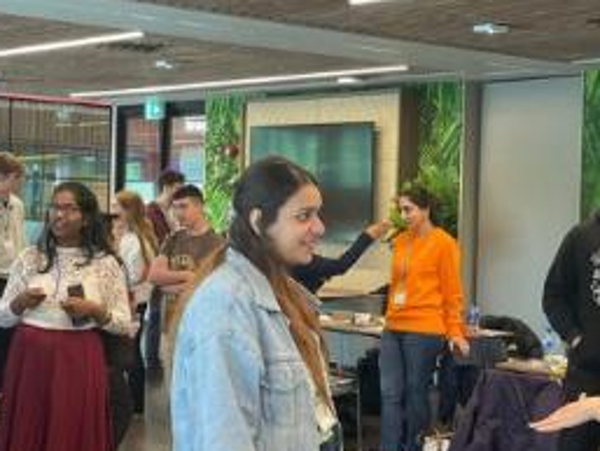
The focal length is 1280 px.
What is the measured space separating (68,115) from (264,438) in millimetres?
14185

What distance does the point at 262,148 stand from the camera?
13982 mm

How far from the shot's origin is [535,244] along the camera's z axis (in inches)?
437

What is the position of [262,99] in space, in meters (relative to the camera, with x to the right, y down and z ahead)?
(-0.40, -1.37, 14.00)

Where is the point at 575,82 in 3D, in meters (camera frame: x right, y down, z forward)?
(2.33, -1.20, 10.72)

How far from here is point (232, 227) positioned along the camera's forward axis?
2.53 m

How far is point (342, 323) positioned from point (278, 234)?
611 cm

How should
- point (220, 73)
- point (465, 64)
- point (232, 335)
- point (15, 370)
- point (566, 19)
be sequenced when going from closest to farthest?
1. point (232, 335)
2. point (15, 370)
3. point (566, 19)
4. point (465, 64)
5. point (220, 73)

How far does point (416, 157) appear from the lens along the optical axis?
40.4ft

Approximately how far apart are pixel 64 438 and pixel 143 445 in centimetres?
313

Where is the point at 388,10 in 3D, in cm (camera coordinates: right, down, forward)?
(55, -132, 788)

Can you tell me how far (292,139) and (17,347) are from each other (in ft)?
28.5

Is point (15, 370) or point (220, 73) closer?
point (15, 370)

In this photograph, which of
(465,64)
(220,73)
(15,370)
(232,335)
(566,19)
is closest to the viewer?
(232,335)

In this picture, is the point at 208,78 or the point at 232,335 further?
the point at 208,78

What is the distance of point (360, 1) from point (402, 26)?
3.32 feet

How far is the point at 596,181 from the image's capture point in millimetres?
10449

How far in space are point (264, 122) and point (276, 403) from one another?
11603 millimetres

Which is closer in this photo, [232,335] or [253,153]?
[232,335]

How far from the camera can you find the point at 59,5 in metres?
7.82

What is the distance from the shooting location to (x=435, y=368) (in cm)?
715

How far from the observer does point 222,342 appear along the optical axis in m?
2.40

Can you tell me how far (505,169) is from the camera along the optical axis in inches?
449
